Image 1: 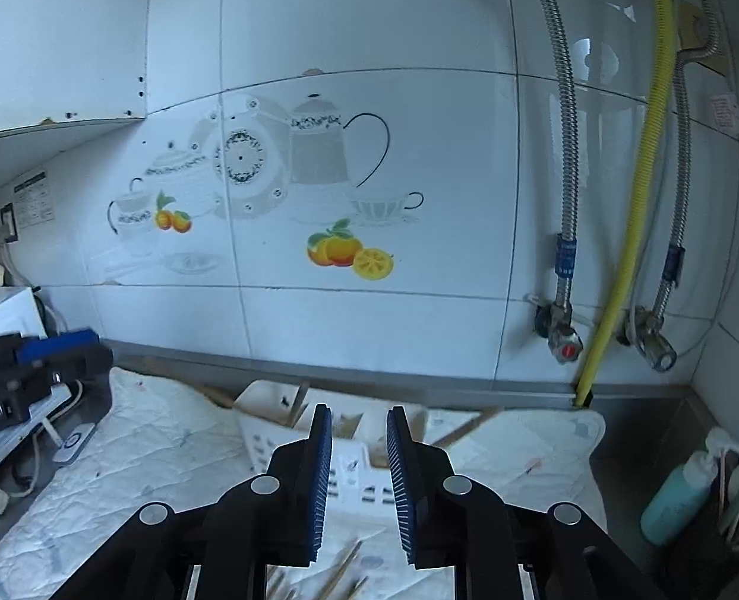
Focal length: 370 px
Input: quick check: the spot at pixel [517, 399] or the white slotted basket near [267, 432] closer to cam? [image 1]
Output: white slotted basket near [267, 432]
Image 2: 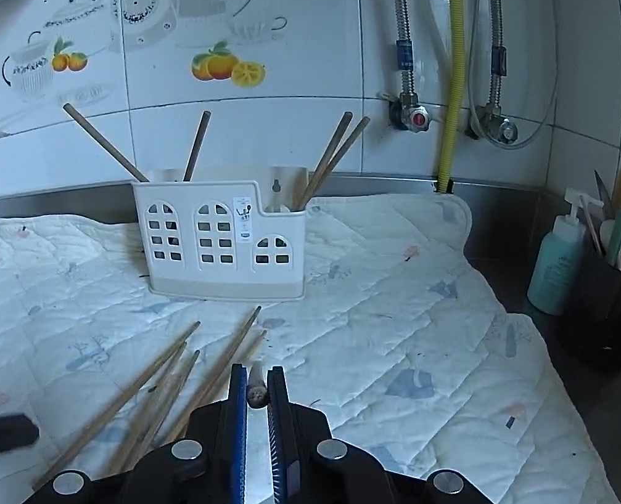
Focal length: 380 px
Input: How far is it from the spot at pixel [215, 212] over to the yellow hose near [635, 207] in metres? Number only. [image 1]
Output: 0.473
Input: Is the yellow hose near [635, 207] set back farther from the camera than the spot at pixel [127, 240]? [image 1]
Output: No
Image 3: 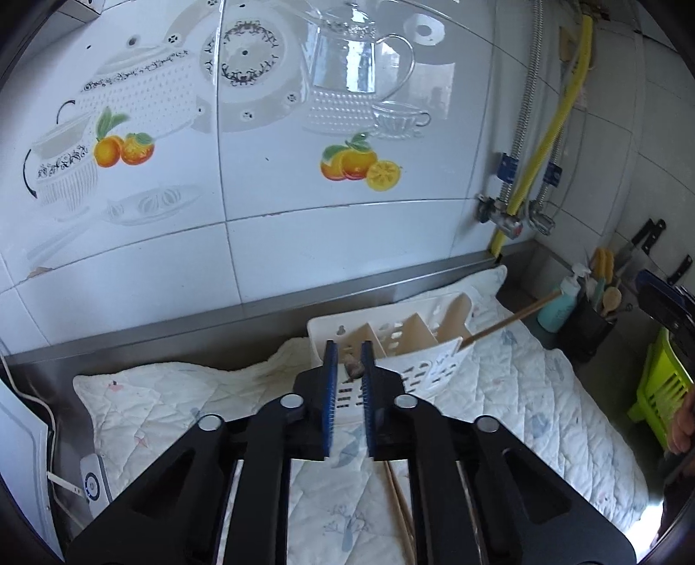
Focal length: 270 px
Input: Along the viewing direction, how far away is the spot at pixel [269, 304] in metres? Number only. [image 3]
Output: 0.316
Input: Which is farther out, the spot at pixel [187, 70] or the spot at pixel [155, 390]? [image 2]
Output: spot at pixel [187, 70]
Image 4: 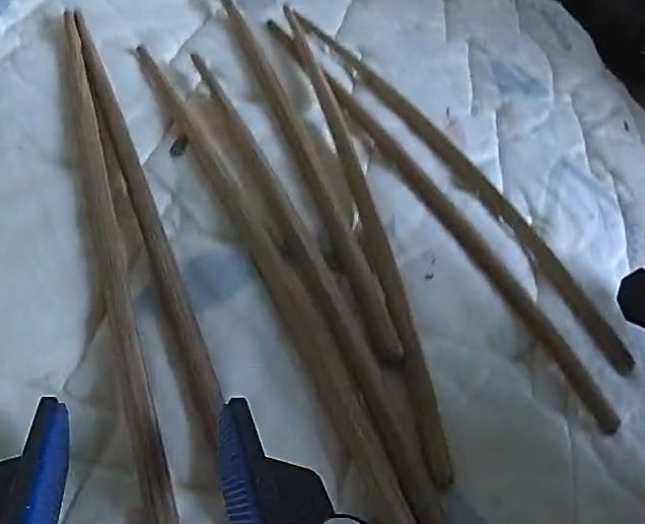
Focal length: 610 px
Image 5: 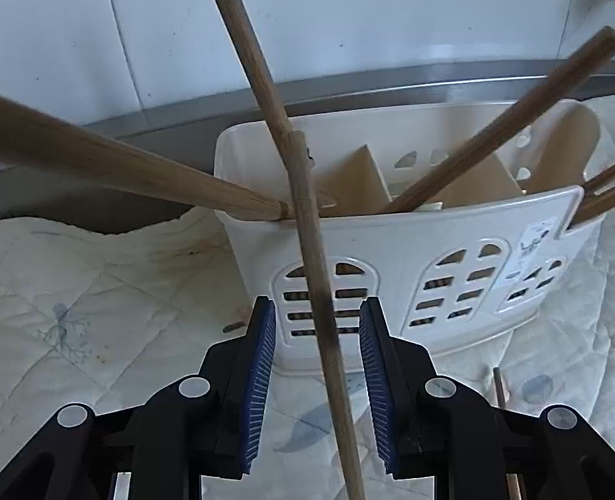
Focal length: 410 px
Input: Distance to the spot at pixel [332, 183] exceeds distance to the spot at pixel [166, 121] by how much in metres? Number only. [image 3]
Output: 0.112
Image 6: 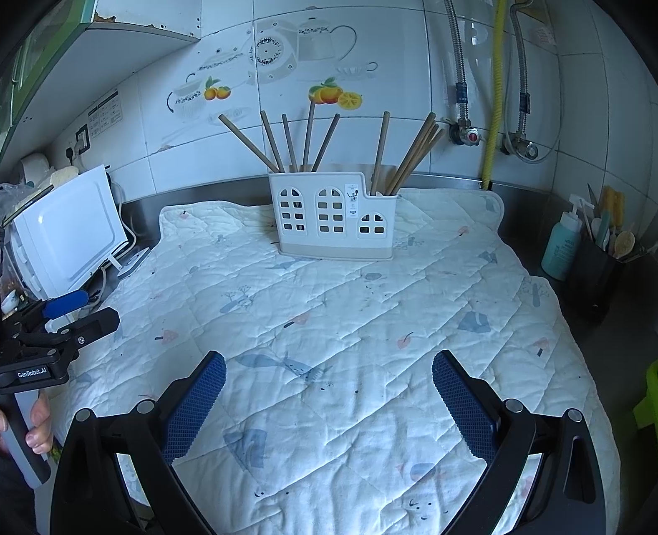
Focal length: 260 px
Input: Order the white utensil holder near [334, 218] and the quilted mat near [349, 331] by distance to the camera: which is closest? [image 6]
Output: quilted mat
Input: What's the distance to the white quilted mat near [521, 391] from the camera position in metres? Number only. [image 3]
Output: 0.346
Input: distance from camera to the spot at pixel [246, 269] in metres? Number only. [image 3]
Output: 0.286
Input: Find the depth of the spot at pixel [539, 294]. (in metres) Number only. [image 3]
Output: 0.548
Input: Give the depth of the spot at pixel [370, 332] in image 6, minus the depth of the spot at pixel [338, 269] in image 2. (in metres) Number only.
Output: -0.227
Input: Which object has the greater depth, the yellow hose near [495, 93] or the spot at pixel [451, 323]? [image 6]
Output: yellow hose near [495, 93]
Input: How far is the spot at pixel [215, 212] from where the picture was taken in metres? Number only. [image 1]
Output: 0.422
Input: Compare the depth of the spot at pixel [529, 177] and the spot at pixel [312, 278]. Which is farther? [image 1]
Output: spot at pixel [312, 278]
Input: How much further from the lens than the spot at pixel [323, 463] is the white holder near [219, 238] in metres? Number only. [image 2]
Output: 0.333
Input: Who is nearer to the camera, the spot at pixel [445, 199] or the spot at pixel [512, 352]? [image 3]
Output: spot at pixel [445, 199]
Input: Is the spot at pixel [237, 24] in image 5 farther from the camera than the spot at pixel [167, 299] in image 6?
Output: No
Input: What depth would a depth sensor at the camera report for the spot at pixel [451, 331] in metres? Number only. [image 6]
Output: 0.267
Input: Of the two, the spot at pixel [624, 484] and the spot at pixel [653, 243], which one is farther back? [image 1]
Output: spot at pixel [624, 484]
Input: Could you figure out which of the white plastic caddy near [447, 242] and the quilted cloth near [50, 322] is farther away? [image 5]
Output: quilted cloth
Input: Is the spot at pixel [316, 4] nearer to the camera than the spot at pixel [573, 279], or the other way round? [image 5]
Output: spot at pixel [316, 4]
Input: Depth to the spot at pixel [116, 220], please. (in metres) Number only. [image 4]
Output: 0.173
